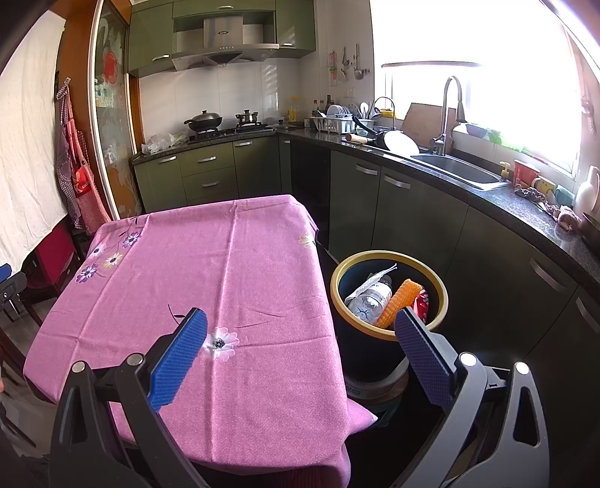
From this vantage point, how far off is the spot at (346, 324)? 357 mm
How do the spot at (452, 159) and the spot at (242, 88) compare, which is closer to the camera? the spot at (452, 159)
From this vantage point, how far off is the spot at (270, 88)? 1984 mm
